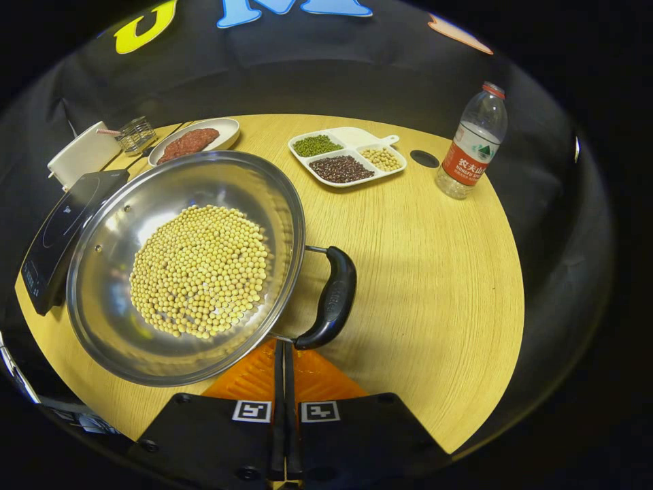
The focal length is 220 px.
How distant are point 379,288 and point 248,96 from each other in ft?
1.759

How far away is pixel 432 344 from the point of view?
161mm

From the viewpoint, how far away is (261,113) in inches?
16.94

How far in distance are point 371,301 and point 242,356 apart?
0.121 meters

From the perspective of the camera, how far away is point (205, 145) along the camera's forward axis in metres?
0.328

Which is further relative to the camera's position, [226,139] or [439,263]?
[226,139]

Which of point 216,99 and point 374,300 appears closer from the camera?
point 374,300

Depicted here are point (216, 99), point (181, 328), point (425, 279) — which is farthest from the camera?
point (216, 99)

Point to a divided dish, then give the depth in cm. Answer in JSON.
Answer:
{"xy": [348, 157], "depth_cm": 28.7}

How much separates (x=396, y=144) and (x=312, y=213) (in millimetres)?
245

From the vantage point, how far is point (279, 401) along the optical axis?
66mm

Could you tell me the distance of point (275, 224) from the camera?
188 millimetres

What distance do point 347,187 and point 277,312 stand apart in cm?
20.4

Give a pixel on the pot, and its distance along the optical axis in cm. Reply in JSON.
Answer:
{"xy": [181, 265], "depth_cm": 18.1}

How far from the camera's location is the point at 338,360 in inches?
6.02

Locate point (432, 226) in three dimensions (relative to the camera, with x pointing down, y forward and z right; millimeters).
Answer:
(-24, 236, 125)

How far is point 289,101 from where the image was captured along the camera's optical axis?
1.298ft

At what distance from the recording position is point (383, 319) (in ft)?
0.573

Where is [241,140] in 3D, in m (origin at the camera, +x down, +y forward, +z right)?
(-0.227, 0.347, -0.150)
